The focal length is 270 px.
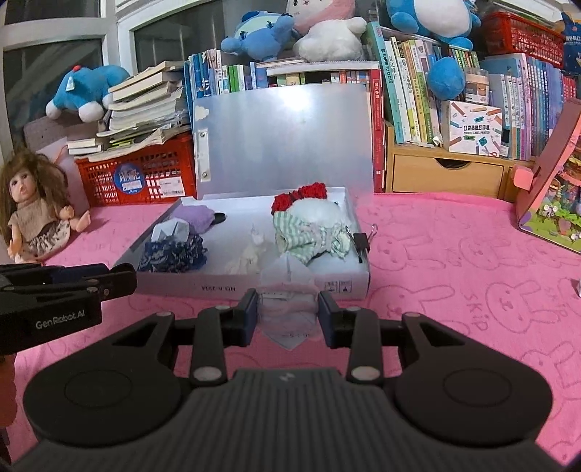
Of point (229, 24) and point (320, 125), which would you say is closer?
point (320, 125)

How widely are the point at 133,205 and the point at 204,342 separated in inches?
23.52

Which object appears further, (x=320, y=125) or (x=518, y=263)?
(x=320, y=125)

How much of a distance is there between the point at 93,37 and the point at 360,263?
3.070ft

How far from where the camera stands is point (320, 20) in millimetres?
420

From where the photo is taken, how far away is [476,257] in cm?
29.1

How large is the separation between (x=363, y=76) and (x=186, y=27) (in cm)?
62.2

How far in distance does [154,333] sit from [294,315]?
0.074 meters

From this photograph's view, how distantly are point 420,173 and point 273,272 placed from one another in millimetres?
397

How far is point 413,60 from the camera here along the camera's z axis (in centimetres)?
39.8

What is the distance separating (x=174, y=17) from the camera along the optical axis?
56.3 cm

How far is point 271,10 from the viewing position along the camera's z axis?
1.768ft

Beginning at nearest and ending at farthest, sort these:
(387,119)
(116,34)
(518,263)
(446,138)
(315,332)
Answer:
1. (315,332)
2. (518,263)
3. (446,138)
4. (387,119)
5. (116,34)

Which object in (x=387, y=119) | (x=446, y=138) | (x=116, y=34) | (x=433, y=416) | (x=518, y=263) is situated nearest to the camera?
(x=433, y=416)

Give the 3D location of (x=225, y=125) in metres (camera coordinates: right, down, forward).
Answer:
(-0.110, -0.187, 0.448)

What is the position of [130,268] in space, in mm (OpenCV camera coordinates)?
(-137, 33, 206)

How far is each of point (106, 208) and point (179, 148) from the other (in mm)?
277

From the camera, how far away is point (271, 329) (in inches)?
5.13

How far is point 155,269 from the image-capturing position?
28.3 cm

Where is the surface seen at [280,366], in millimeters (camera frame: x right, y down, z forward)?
(-5, 111, 201)

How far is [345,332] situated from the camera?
93 millimetres

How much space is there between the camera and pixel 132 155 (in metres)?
0.509
